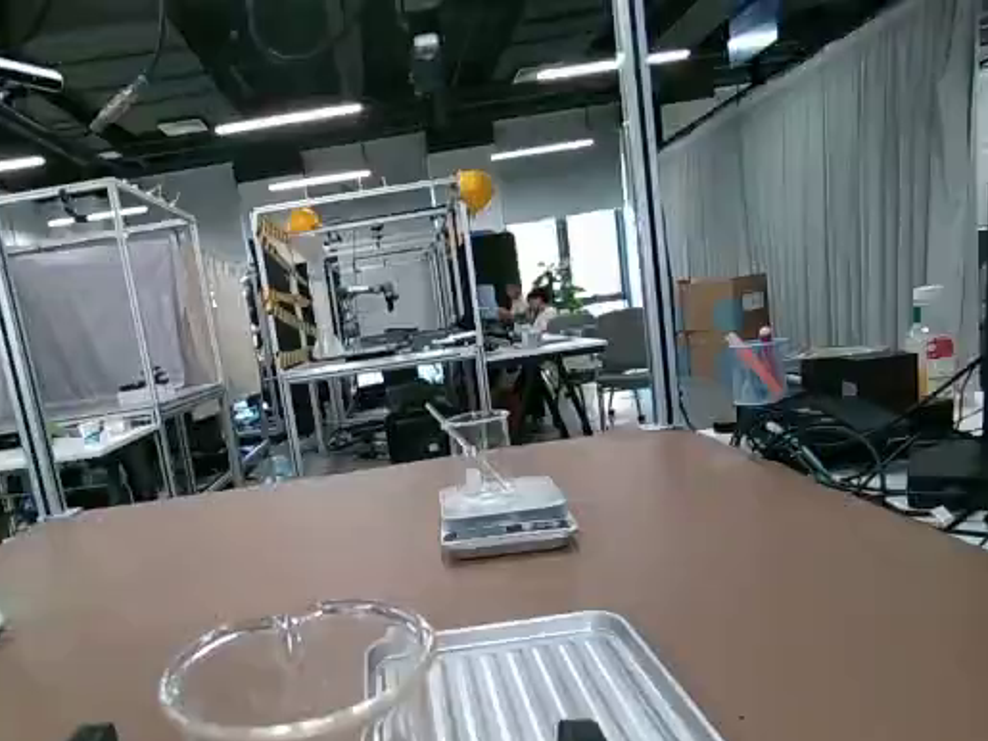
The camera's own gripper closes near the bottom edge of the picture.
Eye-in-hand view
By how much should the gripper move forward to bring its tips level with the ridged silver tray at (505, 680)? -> 346 mm
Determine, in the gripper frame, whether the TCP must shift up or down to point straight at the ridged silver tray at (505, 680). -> down
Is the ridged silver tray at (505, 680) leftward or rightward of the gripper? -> right
